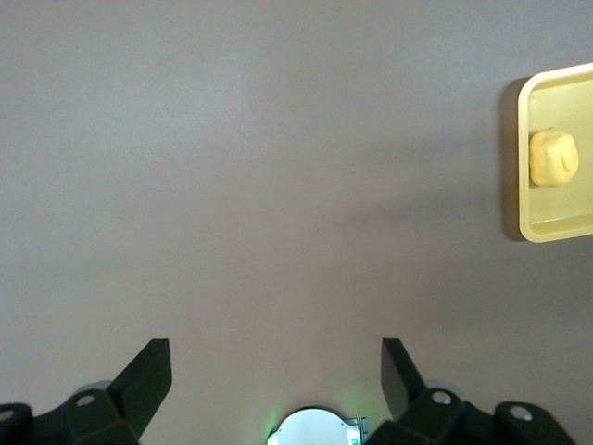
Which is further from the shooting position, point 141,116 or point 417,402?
point 141,116

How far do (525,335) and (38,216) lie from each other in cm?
87.7

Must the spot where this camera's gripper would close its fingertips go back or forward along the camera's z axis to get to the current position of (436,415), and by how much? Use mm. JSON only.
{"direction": "back", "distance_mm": 67}

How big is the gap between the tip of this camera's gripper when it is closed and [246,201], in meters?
0.449

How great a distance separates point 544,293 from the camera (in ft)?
2.022

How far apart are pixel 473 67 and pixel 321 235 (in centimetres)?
34.5

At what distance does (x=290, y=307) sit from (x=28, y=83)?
1.816 feet

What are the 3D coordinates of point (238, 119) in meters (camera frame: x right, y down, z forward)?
(-0.095, -0.168, 0.562)

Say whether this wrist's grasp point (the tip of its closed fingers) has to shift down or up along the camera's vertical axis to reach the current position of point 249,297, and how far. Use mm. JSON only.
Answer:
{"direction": "down", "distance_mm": 62}

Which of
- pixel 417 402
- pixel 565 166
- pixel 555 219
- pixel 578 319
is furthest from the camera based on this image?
pixel 578 319

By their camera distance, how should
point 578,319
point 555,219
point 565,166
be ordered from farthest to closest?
point 578,319 → point 555,219 → point 565,166

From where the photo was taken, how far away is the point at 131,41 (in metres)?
0.538

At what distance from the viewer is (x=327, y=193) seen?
58.6 centimetres

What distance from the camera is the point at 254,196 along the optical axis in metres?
0.591

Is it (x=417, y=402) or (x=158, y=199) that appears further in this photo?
(x=158, y=199)

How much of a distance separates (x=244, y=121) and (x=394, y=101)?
23.4cm

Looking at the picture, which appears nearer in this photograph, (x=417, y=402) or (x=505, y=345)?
(x=417, y=402)

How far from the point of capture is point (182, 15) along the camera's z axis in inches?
20.77

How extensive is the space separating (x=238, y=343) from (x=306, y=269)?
0.626 feet

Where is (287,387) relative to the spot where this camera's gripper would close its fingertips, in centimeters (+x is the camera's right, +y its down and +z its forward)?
(-1.2, 24.4, 51.3)

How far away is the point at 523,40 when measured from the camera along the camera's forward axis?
0.522 metres

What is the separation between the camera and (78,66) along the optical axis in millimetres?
548

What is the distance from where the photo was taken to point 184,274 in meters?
0.628

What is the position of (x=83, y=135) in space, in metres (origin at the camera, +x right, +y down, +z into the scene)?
(-0.347, -0.146, 0.574)

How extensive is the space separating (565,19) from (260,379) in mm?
759

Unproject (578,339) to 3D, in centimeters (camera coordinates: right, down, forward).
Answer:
(49.9, 20.2, 63.6)

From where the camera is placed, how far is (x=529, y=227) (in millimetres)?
570
